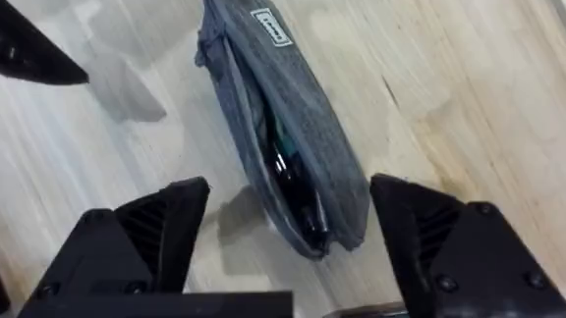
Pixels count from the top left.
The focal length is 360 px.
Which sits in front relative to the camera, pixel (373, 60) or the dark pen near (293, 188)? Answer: dark pen near (293, 188)
